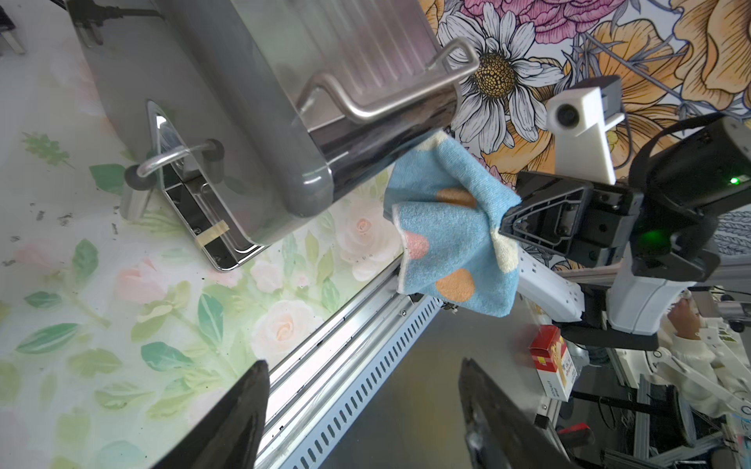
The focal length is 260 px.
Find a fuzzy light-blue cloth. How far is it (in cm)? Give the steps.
Position in the image: (447, 204)
Edge pixels: (449, 301), (453, 139)
Apparent span = sqrt((453 - 449)**2 + (301 - 139)**2) = 162 px
Real span ~ 16.4 cm
Distance = focal length * real span / apparent span = 260 * 16.4 / 162 = 26.3 cm
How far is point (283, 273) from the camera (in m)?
0.364
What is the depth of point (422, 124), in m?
0.164
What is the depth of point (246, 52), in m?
0.103
